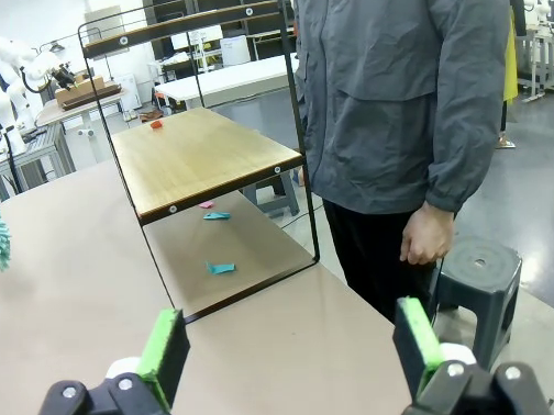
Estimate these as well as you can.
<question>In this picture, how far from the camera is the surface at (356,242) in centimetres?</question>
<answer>78.4 cm.</answer>
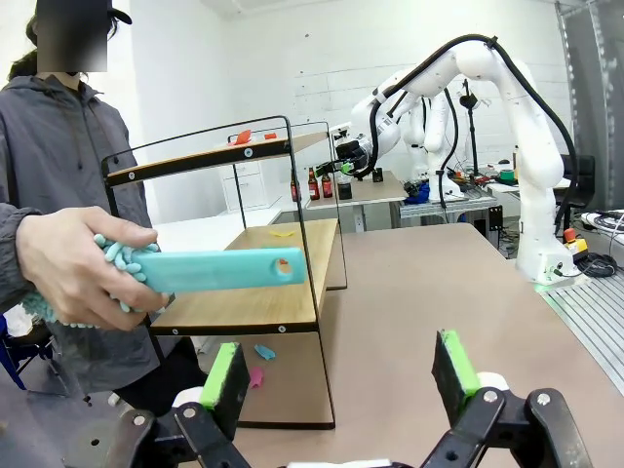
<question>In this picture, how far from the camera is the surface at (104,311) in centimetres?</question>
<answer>23.3 cm.</answer>
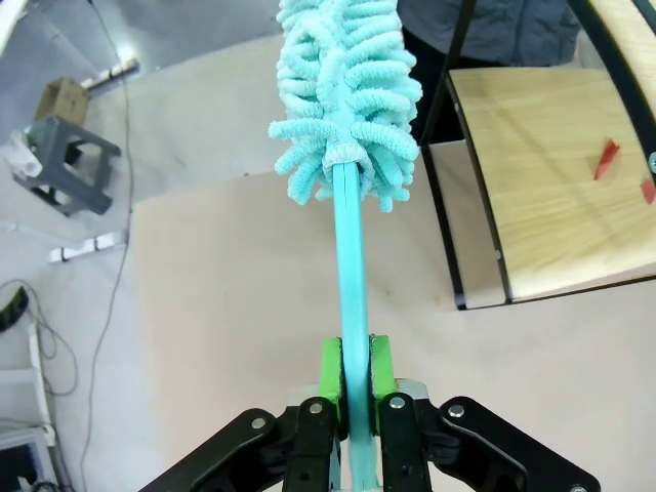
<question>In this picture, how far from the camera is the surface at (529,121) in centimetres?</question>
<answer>27.3 cm.</answer>
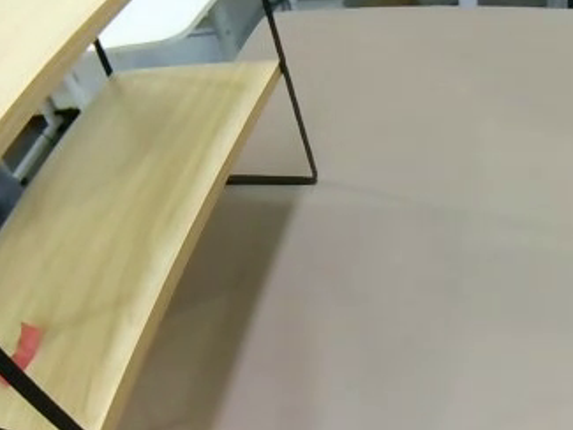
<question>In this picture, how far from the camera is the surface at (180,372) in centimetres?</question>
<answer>58.2 cm.</answer>
